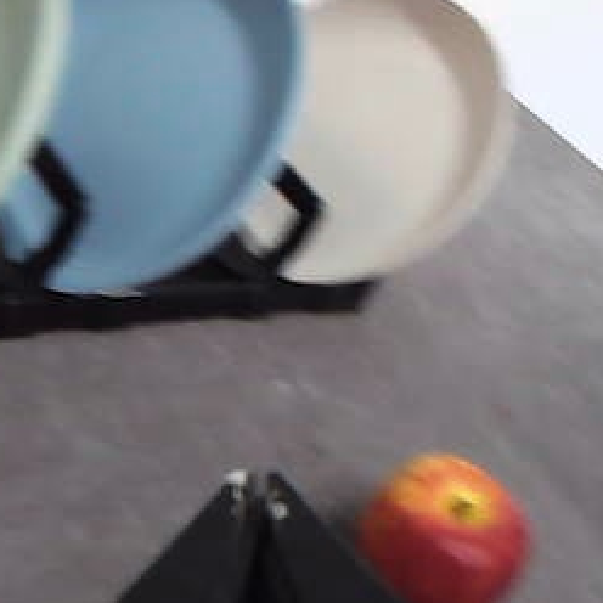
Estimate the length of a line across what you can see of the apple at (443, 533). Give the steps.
Physical size ≈ 6.8 cm
Endpoints: (384, 482), (509, 590)
Size in pixels = √((509 - 384)² + (590 - 482)²) = 165 px
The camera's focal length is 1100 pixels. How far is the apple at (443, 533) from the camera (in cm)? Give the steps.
Distance = focal length · physical size / size in pixels = 1100 · 6.8 / 165 = 45.3 cm
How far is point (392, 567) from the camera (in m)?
0.470
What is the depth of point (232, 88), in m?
0.550
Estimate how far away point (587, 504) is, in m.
0.627
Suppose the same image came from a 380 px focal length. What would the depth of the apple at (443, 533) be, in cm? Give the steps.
Distance = focal length · physical size / size in pixels = 380 · 6.8 / 165 = 15.7 cm
